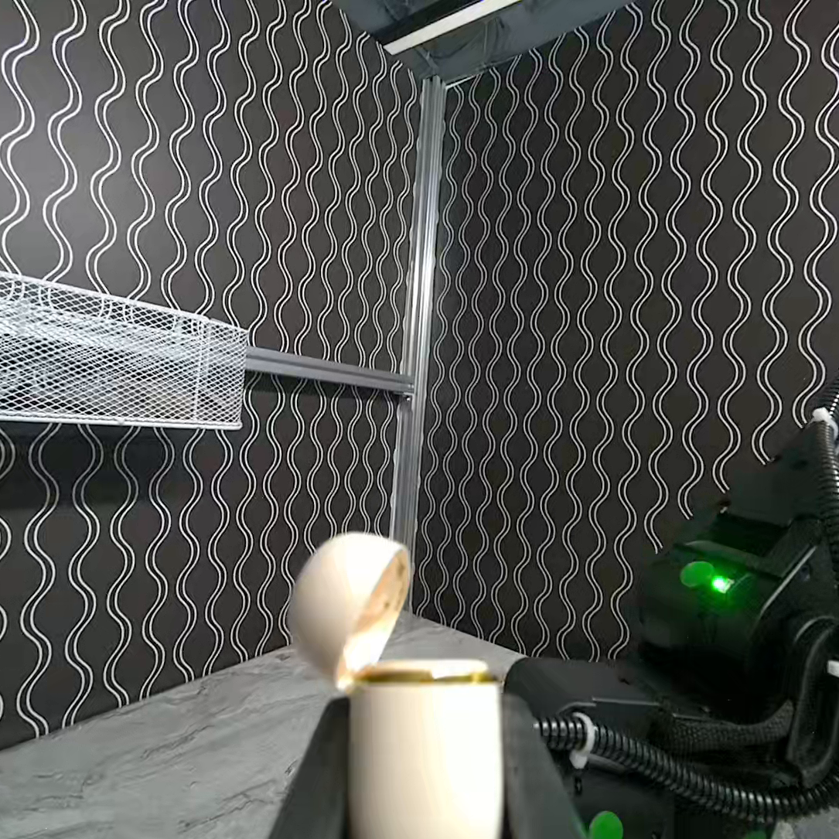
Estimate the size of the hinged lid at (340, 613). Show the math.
Physical span ≈ 2.3 cm
Edges: (315, 668), (377, 534)
Span in pixels = √((377 − 315)² + (668 − 534)²) = 148 px
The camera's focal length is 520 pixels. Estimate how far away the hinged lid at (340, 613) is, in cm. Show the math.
Distance = focal length × physical span ÷ span in pixels = 520 × 2.3 ÷ 148 = 8.1 cm
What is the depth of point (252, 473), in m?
0.756
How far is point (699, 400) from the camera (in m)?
0.708
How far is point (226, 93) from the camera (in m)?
0.692
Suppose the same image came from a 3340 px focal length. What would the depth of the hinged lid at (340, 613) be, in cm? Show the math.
Distance = focal length × physical span ÷ span in pixels = 3340 × 2.3 ÷ 148 = 51.9 cm
